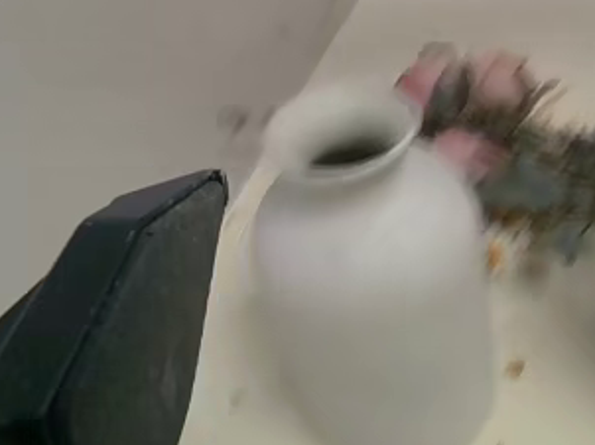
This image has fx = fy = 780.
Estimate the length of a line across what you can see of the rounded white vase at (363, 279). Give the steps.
Physical size ≈ 7.2 cm
Edge pixels: (259, 290), (484, 267)
Size in the image = sqrt((484 - 259)^2 + (290 - 267)^2) = 226 px
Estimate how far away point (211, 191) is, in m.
0.093
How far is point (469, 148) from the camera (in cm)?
33.4
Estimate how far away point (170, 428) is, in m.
0.079
